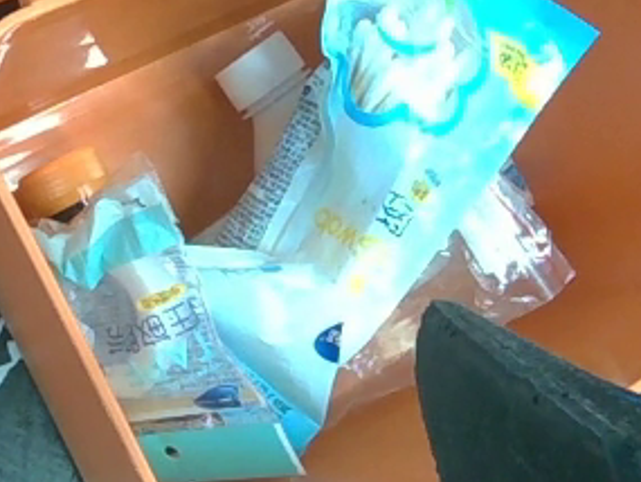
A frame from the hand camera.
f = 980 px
What is the depth value of point 608,226, in cm? Answer in a sentence.
Relative to the camera, point 608,226 sits at a depth of 37.3 centimeters.

Find the distance between point 392,199 and the camera. Measure in cm. Answer in a sentence.
The distance from the camera to point 392,199 comes out to 28.9 centimeters.

Find which of point 502,366 and point 396,253 lies farther from the camera. Answer in a sentence.
Between point 502,366 and point 396,253, the object deeper in the scene is point 396,253.

Range to point 383,280, in cm? Answer in a sentence.
Seen from the camera, point 383,280 lies at a depth of 30.4 centimeters.

Does point 563,287 lie beyond 70 centimeters of the camera? Reply YES or NO.
NO

Judging from the image, how far is point 428,181 from point 392,199, in cm? Answer in a sentence.
A straight line from point 428,181 to point 392,199 would be 1.4 centimeters long.

Tell me how far into the scene point 428,181 sits, measured from the camera. Measure in cm. Answer in a sentence.
Relative to the camera, point 428,181 sits at a depth of 29.6 centimeters.

Give me the direct distance from point 502,366 to point 396,253. Measure in cm. Answer in a sentence.
The distance of point 502,366 from point 396,253 is about 18.2 centimeters.

